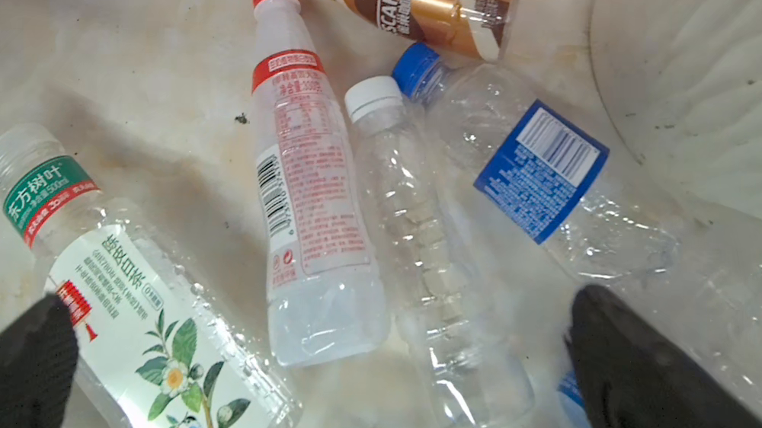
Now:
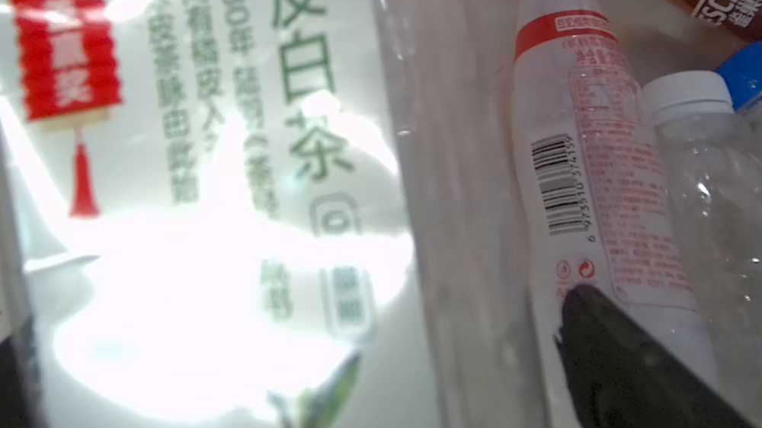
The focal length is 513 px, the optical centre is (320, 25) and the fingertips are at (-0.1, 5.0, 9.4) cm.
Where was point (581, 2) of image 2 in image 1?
[288, 43]
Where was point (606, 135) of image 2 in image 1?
[299, 148]
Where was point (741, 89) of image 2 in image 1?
[408, 82]
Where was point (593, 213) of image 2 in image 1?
[292, 212]
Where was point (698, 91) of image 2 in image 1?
[374, 93]
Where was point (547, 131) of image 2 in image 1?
[264, 154]
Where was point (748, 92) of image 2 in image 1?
[412, 83]
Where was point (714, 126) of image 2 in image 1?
[383, 118]
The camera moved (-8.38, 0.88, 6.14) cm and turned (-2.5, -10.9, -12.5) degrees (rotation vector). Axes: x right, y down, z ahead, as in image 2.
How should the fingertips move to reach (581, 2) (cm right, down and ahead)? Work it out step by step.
Same point in image 1: (288, 43)
Lens distortion: small
Without the rotation = (288, 43) rotated by (2.5, 10.9, 12.5) degrees = (385, 24)
Shift in x = 385 - 581 = -196 px
Pixels from centre = 385 - 320 = 65 px
Depth = (focal length * move right - pixels from centre * move ahead) / shift = (513 * (-8.38) - 65 * 6.14) / (-196) = (-4298.94 - 399.1) / (-196) = -4698.04 / (-196) = 24.0 cm
Right of the camera = (x - centre x) * depth / focal length = (581 - 320) * 24.0 / 513 = 12.2 cm
Down from the camera = (y - centre y) * depth / focal length = (2 - 25) * 24.0 / 513 = -1.1 cm
Offset = (right, down, depth) - fingertips = (12.2, -1.1, 24.0) - (-0.1, 5.0, 9.4) = (12.3, -6.1, 14.6) cm
Is that point where the fingertips would close? no
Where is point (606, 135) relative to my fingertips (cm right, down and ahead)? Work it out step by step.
Same point in image 1: (299, 148)
Lens distortion: small
Without the rotation = (299, 148) rotated by (2.5, 10.9, 12.5) degrees = (372, 128)
Shift in x = 372 - 606 = -234 px
Pixels from centre = 372 - 320 = 52 px
Depth = (focal length * move right - pixels from centre * move ahead) / shift = (513 * (-8.38) - 52 * 6.14) / (-234) = (-4298.94 - 319.28) / (-234) = -4618.22 / (-234) = 19.7 cm
Right of the camera ≈ 11.1 cm
Down from the camera ≈ 4.0 cm
Offset = (right, down, depth) - fingertips = (11.1, 4.0, 19.7) - (-0.1, 5.0, 9.4) = (11.2, -1.0, 10.3) cm
Is that point where the fingertips would close? no
